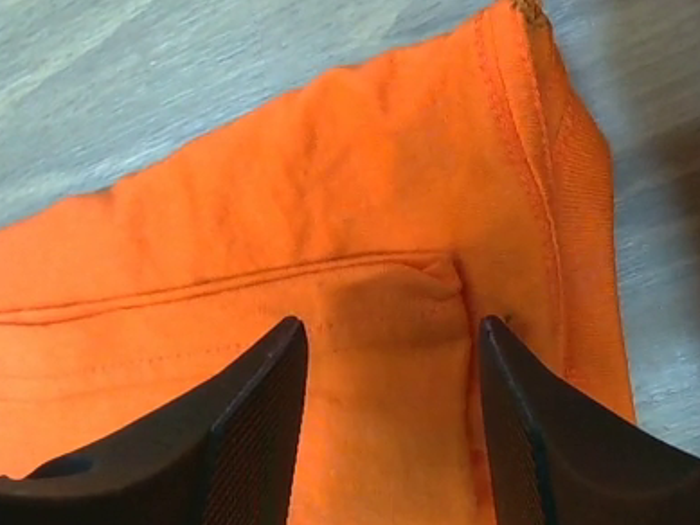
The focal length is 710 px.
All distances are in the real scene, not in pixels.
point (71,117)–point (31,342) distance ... 6 cm
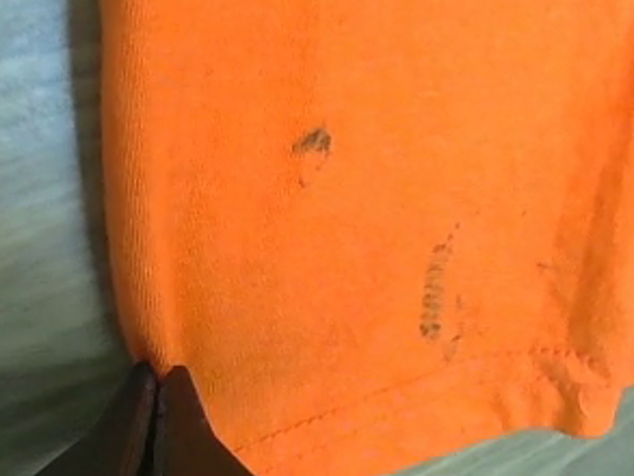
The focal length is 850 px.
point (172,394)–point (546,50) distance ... 10 cm
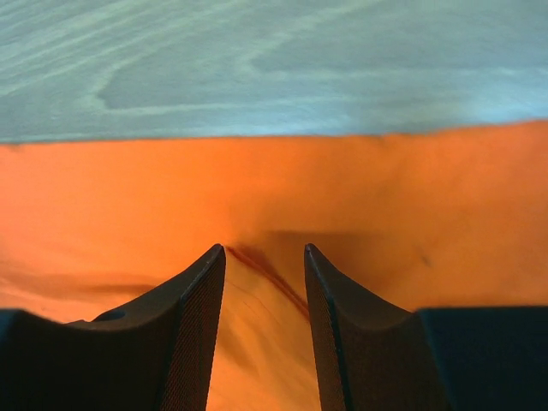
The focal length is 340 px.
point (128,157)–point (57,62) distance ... 9 cm
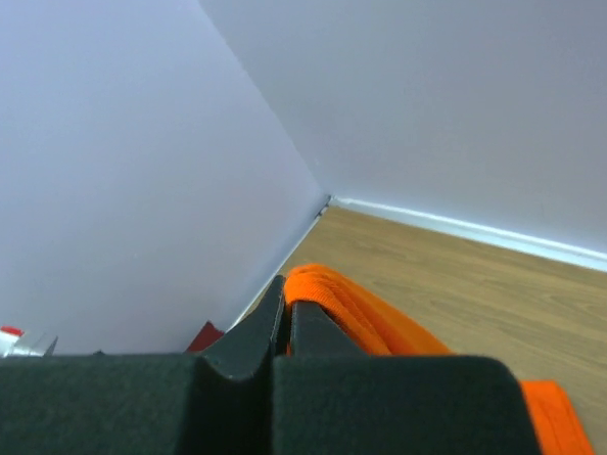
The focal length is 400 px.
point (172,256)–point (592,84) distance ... 70 cm
